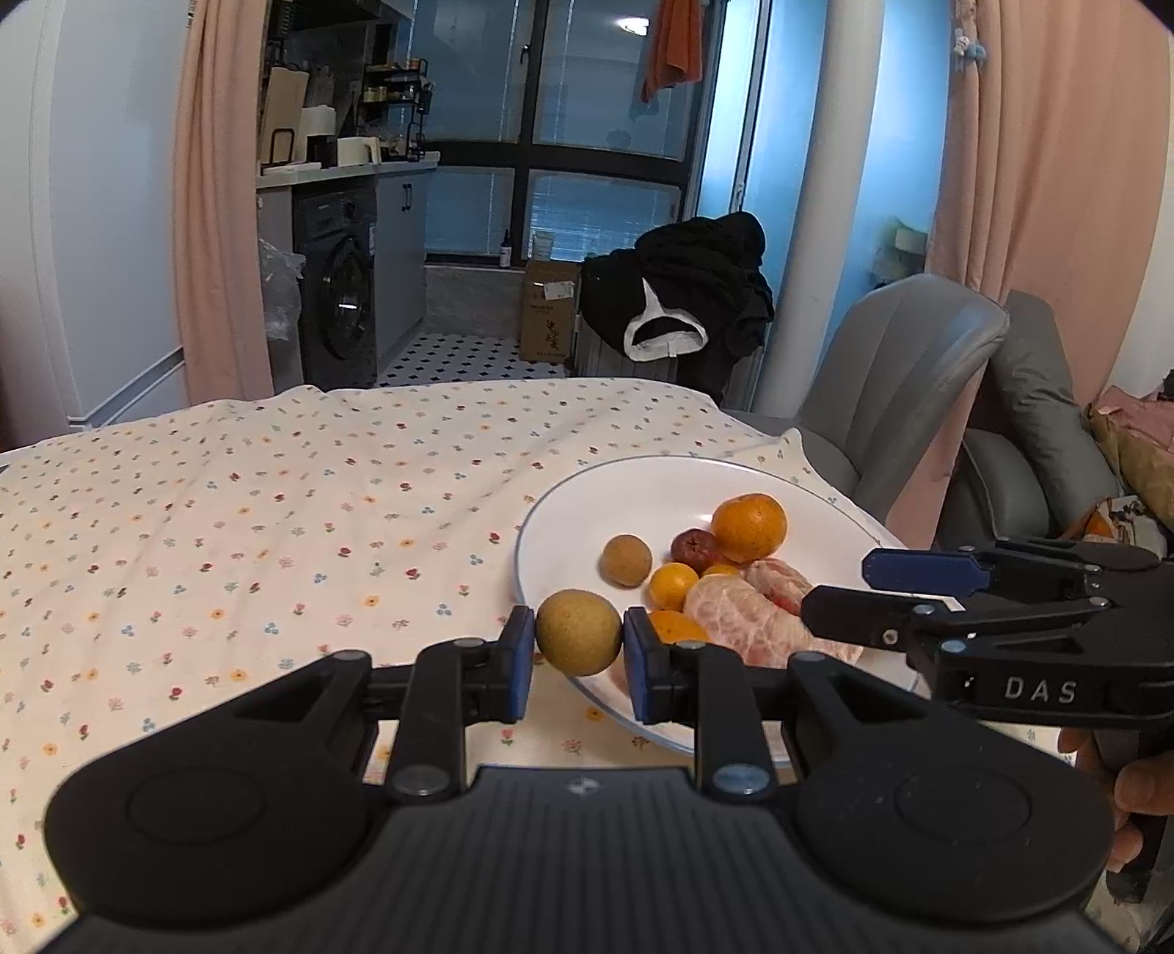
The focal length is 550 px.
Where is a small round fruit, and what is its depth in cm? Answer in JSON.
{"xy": [577, 627], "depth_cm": 14.4}
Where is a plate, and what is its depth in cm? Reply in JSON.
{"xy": [654, 498], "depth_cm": 31.9}
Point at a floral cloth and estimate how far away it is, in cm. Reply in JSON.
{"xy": [185, 558], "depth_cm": 25.2}
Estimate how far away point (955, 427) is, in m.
1.002
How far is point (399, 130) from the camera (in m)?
2.104
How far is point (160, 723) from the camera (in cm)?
17.0
